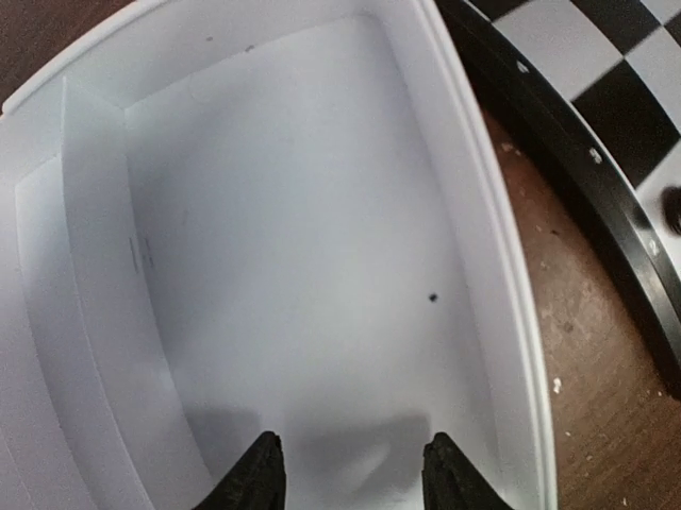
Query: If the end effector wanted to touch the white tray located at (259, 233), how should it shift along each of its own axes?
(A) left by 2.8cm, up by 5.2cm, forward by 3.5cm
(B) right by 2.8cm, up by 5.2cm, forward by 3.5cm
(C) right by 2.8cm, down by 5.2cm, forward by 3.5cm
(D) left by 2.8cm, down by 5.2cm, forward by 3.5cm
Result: A
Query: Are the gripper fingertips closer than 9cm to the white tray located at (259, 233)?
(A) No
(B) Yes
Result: B
